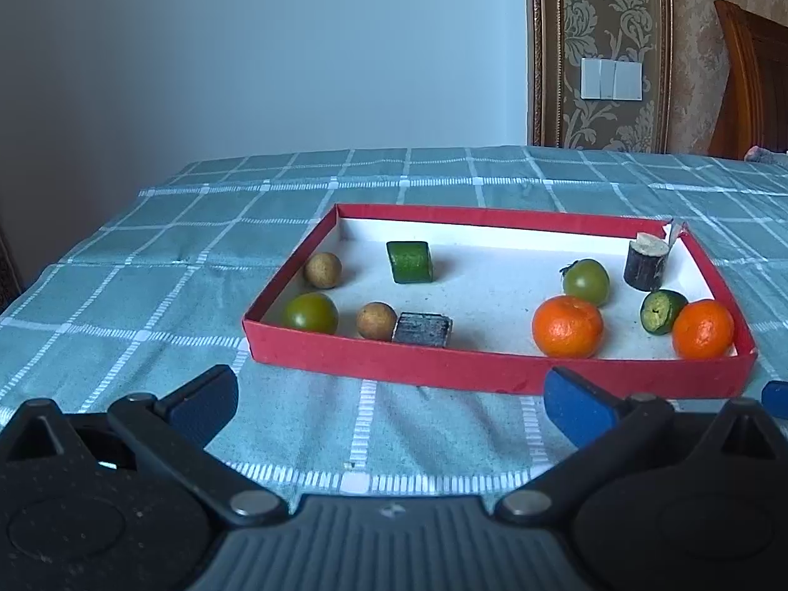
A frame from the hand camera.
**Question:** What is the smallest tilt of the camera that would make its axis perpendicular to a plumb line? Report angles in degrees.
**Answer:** 33°

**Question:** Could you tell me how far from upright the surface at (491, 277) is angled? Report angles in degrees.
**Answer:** 88°

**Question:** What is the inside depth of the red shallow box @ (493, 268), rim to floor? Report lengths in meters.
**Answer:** 0.031 meters

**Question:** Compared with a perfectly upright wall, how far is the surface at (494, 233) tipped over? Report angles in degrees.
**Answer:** 21°

